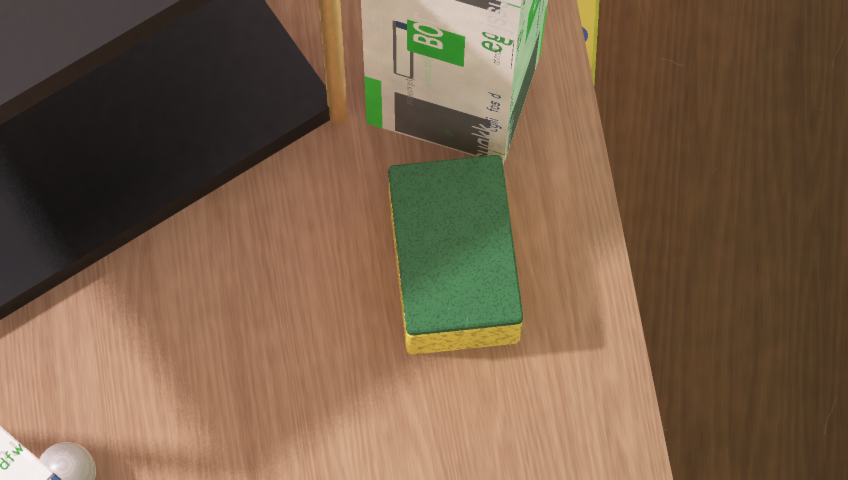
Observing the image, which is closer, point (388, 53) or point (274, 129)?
point (388, 53)

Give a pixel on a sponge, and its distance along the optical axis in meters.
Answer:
(455, 254), 1.096 meters

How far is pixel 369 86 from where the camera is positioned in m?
1.113

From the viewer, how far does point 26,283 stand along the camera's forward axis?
1.113 m

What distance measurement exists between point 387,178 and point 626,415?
17.3cm

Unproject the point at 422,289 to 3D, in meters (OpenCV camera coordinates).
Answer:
(-0.001, 0.024, 1.090)

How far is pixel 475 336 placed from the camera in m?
1.100

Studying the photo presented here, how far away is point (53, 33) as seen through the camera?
0.938 m

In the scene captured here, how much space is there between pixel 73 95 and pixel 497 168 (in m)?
0.222

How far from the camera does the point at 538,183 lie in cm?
115.0

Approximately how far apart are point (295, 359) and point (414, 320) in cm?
7.1

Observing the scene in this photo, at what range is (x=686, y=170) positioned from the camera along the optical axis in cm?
180.0

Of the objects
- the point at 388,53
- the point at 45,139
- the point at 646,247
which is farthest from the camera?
the point at 646,247

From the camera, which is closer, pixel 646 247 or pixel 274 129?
pixel 274 129

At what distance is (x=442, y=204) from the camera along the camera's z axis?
110.5 cm

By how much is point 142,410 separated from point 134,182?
0.116 meters

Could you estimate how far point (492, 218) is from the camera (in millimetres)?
1102

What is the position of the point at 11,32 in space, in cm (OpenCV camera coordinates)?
(-17.2, -8.7, 93.8)
